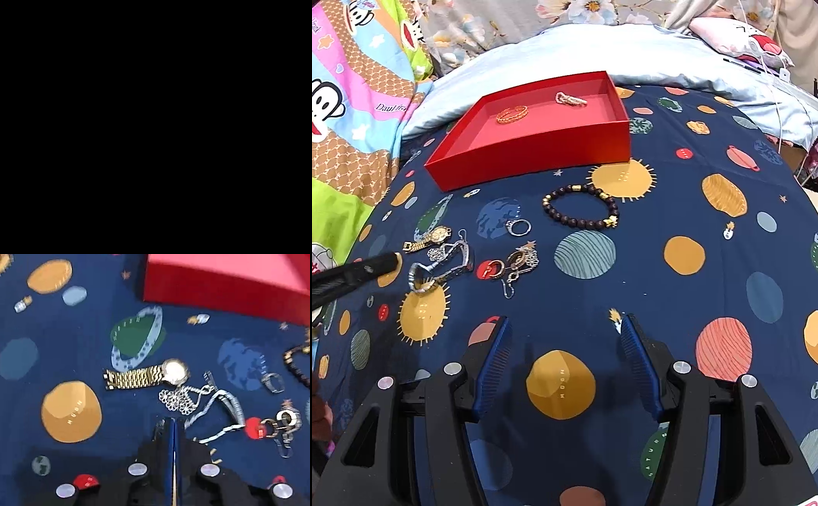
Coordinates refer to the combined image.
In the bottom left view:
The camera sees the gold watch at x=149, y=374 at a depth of 180 millimeters.
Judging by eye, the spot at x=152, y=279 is 190 millimeters from the camera.
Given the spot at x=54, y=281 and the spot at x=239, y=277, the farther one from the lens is the spot at x=54, y=281.
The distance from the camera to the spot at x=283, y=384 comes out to 197 millimeters.
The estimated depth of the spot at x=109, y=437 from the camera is 160 millimeters.
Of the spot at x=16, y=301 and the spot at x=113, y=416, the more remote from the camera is the spot at x=16, y=301.
